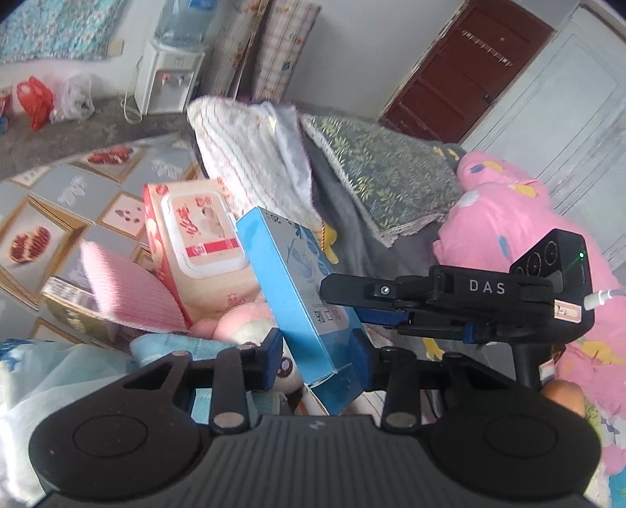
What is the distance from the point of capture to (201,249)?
11.11 inches

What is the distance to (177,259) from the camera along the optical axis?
26.5 centimetres

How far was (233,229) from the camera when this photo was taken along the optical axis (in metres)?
0.32

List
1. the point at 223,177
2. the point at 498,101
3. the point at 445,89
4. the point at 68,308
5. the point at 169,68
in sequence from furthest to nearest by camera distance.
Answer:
the point at 445,89, the point at 498,101, the point at 169,68, the point at 223,177, the point at 68,308

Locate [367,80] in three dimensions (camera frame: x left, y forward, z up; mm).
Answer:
(-441, 2123, 1583)

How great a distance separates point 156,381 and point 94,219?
32.0 centimetres

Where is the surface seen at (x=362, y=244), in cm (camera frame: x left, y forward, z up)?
(-6.0, 37.5, 2.6)

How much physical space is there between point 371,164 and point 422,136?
2322mm

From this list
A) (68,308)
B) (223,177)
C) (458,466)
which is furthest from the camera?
(223,177)

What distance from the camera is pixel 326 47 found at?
163.6 centimetres

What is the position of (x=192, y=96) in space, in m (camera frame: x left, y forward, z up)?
(0.680, 1.308, 0.926)

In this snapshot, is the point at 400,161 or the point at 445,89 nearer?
the point at 400,161

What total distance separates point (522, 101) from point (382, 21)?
4.148ft

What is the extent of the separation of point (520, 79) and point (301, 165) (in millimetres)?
2432

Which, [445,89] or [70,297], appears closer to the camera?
[70,297]

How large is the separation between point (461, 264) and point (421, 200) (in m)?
0.17

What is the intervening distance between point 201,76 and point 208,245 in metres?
1.48

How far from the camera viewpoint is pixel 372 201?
1.558 ft

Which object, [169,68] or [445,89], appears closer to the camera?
[169,68]

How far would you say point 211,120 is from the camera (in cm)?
37.3

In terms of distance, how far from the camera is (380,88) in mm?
2303

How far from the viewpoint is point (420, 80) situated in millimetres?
2237

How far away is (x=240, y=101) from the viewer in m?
1.56
